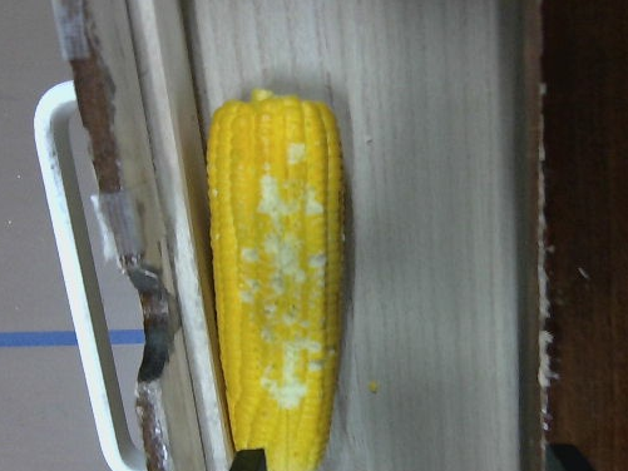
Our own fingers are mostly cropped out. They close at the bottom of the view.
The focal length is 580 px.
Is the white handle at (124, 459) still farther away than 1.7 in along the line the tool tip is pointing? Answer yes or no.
yes

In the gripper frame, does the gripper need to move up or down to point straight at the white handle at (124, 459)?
down

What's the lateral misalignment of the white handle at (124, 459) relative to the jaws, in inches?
left by 4.4

